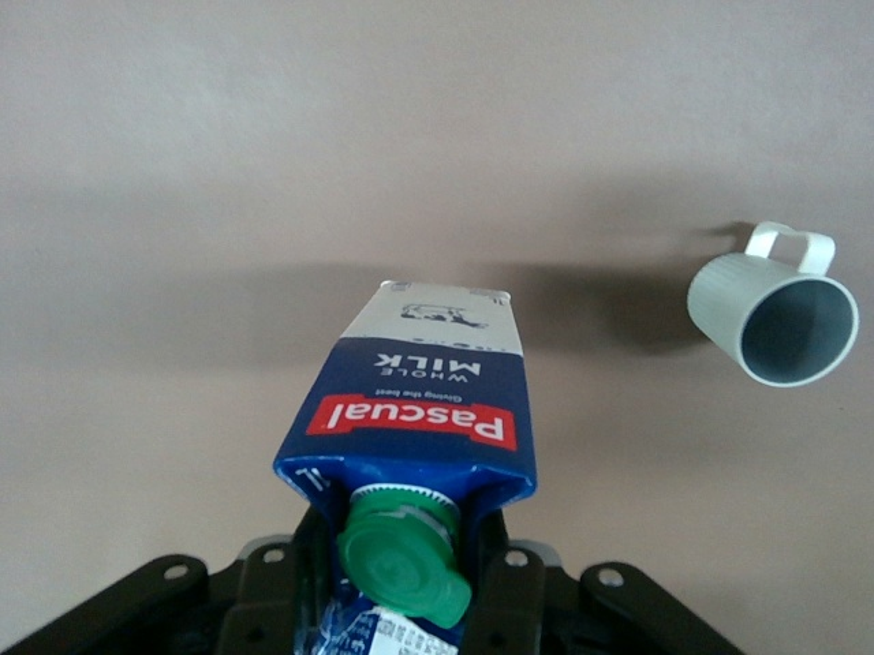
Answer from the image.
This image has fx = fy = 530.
Query: When resizing the outline of the green cap at pixel x=396, y=542 to match the cup, would a scale factor below 1 be an error?
A: yes
B: no
Result: A
Query: Moving at the same steady speed straight from the camera, which could the gripper reach first, the green cap at pixel x=396, y=542 or the cup?
A: the cup
B: the green cap
Result: B
Query: To slide the green cap at pixel x=396, y=542 until it touches the cup, which way, left or right, must the green cap at pixel x=396, y=542 be pushed as seen in the image?
A: right
B: left
Result: A
Query: For a loop over y counting up from 0 in top-left-origin pixel coordinates, which is reached first, the cup or the green cap at pixel x=396, y=542?
A: the green cap
B: the cup
Result: B
Query: If someone who confuses left with right were asked to point at the object on the left here, which would they point at, the cup or the green cap at pixel x=396, y=542?
A: the cup
B: the green cap
Result: A
Query: If the green cap at pixel x=396, y=542 were moved to exactly where the cup is, would it look smaller in the photo?
A: yes
B: no
Result: A
